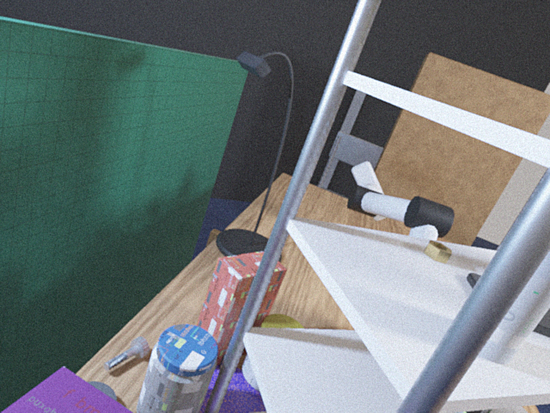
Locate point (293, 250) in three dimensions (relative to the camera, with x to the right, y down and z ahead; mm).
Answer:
(50, 120, 1053)

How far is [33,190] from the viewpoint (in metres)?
0.719

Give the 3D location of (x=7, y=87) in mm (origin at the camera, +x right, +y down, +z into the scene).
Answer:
(-400, -178, 581)

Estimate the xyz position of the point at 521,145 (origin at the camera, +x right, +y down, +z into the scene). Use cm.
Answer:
(12.1, -3.0, 19.1)

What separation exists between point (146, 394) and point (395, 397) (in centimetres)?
28.9

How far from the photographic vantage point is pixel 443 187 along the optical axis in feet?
5.549

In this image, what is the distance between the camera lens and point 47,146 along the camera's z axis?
2.322 ft

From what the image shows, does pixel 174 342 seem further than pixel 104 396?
Yes

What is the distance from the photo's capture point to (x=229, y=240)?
0.947m

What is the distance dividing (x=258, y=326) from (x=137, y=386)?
7.68 inches

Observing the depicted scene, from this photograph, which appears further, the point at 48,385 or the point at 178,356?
the point at 178,356

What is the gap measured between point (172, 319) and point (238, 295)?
0.182 metres

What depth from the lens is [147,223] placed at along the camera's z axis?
1263mm

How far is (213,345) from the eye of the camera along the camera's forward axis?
47.6 cm

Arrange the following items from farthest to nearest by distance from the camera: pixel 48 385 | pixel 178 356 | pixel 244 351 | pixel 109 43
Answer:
1. pixel 109 43
2. pixel 244 351
3. pixel 178 356
4. pixel 48 385

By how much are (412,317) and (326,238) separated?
0.114m

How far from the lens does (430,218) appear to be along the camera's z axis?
2.221 feet

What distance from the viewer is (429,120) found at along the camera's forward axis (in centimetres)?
162.7

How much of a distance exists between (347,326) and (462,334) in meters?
0.656

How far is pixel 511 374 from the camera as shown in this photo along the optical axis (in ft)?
0.899

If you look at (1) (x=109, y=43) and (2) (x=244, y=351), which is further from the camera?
(1) (x=109, y=43)

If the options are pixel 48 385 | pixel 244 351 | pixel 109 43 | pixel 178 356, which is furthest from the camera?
pixel 109 43

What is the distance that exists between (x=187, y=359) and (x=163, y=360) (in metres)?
0.026
